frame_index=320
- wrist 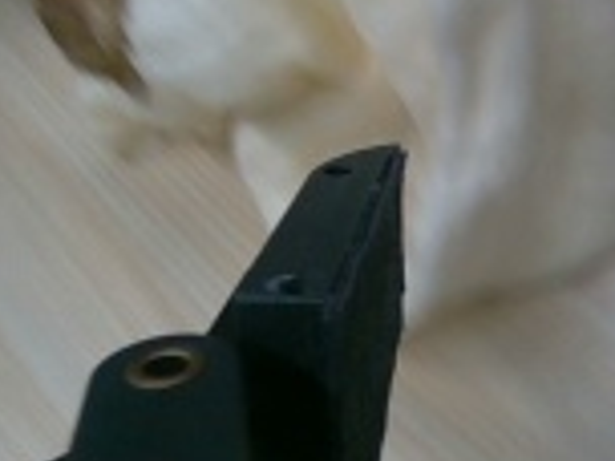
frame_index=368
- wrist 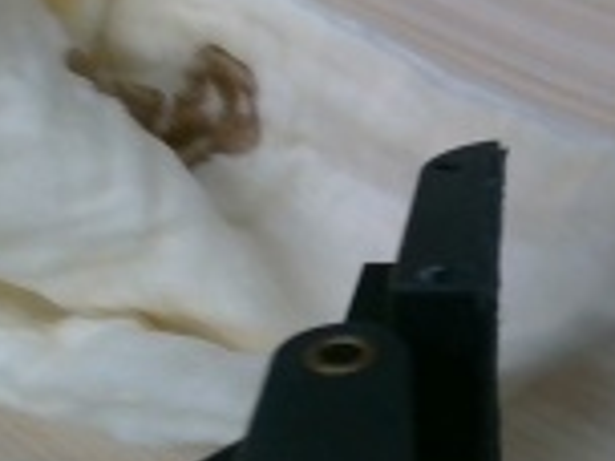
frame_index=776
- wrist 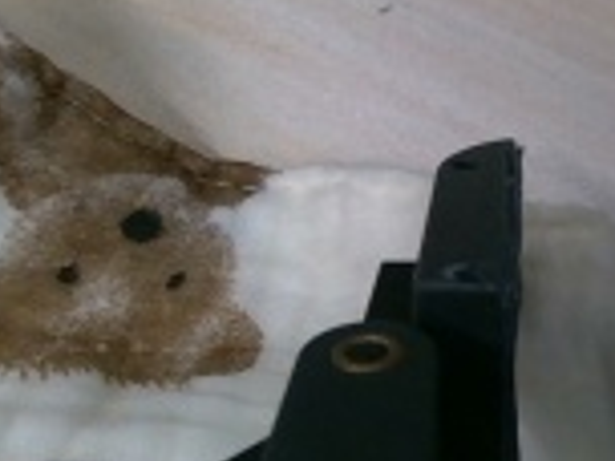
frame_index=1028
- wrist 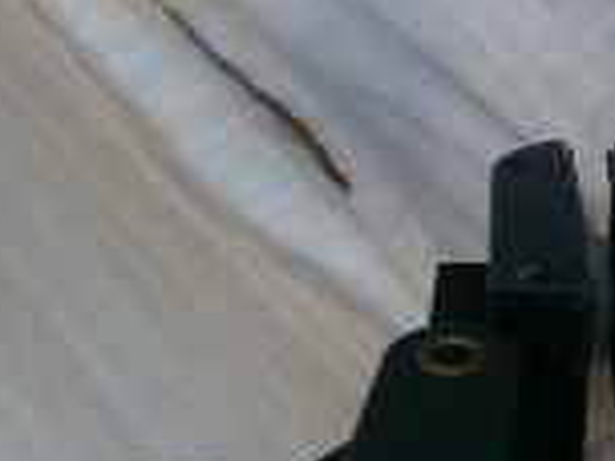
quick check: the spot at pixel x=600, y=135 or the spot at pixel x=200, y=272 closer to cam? The spot at pixel x=600, y=135.
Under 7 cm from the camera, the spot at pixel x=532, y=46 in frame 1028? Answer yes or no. No.
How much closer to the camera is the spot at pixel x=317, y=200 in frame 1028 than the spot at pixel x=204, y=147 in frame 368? 4.4 cm.
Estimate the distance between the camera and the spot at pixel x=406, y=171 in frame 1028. 12.9 cm.
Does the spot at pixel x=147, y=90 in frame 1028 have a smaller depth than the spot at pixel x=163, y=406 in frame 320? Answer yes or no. No.
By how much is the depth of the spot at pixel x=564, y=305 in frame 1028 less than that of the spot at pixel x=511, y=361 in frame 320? 8.9 cm.
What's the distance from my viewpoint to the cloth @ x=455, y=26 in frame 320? 14.8 cm.
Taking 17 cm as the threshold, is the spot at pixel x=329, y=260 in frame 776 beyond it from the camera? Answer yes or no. No.
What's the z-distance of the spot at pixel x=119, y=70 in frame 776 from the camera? 14.4 cm.
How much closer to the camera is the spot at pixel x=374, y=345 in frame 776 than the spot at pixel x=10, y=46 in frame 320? 18.5 cm.
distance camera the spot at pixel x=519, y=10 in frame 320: 15.0 cm.
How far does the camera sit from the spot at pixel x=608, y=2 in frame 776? 12.4 cm.
